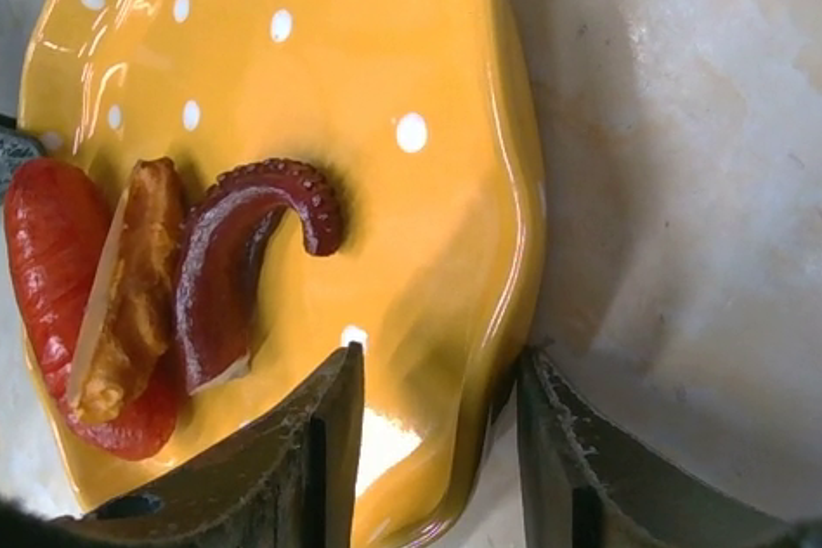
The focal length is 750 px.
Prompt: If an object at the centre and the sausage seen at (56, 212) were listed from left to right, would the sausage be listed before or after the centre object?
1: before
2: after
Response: 1: before

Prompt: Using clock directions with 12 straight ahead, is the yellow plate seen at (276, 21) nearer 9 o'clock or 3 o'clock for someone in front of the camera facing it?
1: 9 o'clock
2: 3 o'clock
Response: 2: 3 o'clock

